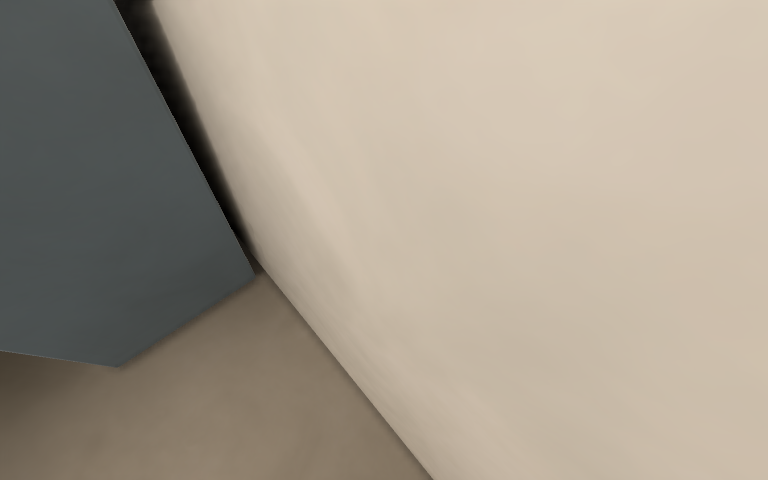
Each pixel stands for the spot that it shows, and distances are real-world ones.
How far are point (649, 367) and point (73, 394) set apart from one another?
1655 millimetres

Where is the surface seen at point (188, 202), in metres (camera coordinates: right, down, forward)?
(-0.534, -0.102, 0.777)

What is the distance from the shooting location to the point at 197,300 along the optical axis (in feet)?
3.815

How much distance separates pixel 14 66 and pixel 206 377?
1125 mm

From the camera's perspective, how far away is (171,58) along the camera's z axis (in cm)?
55.3

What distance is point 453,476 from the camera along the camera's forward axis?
804 millimetres

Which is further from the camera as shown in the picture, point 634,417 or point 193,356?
point 193,356

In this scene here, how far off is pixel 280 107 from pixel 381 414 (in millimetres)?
1257

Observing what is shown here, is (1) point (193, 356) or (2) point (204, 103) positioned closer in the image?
(2) point (204, 103)

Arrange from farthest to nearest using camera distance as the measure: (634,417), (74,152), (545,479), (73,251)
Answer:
(73,251) → (74,152) → (545,479) → (634,417)

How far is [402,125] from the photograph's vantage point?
0.684 feet

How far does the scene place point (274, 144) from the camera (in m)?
0.410

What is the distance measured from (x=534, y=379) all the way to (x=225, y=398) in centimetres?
127.2

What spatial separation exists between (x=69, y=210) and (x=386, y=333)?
69.0 centimetres

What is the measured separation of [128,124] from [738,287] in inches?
31.69

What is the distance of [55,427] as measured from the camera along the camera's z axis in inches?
39.49

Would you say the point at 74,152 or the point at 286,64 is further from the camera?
the point at 74,152

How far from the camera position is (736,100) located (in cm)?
9.4

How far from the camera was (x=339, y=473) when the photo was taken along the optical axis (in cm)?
109.7

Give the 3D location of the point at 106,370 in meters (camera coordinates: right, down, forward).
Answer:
(-1.079, 0.507, 1.106)

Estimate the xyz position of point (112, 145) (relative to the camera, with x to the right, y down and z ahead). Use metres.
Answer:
(-0.527, -0.183, 0.552)

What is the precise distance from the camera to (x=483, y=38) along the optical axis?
13.8 centimetres

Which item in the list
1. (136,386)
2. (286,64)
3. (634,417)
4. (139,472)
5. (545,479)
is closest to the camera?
(634,417)
